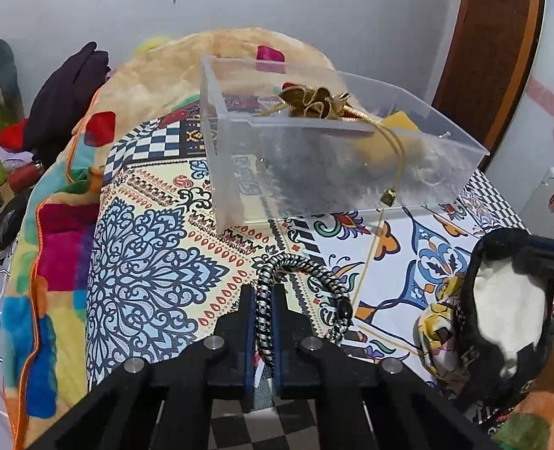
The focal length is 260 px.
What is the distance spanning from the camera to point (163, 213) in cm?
16.4

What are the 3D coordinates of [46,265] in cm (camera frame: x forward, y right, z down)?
(25.7, -32.8, 5.8)

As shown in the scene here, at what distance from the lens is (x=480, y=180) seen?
1.040 feet

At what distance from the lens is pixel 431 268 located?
169mm

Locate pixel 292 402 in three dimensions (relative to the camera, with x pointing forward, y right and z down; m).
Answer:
(0.098, 0.008, 0.081)

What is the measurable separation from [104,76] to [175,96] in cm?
31.7

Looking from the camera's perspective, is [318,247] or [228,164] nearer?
[228,164]

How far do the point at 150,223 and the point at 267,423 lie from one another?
5.37 inches

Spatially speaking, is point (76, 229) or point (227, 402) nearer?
point (227, 402)

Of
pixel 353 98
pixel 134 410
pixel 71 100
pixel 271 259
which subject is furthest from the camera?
pixel 71 100

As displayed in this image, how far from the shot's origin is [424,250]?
0.180 meters

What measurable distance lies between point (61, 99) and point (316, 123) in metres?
0.723

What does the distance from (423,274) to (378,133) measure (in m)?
0.103

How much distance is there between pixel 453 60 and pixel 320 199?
7.639 ft

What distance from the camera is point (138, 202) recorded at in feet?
0.546

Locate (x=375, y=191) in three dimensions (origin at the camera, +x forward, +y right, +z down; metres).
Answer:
(0.180, 0.072, -0.025)

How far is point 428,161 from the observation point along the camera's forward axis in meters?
0.170

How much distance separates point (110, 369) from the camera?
0.295 ft

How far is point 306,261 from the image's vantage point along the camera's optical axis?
154mm

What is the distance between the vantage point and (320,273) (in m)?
0.150

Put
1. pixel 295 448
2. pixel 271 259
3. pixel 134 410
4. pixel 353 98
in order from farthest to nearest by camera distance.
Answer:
pixel 353 98, pixel 271 259, pixel 295 448, pixel 134 410

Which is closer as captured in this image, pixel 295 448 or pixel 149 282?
pixel 295 448

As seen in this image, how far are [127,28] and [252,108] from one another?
132.8cm
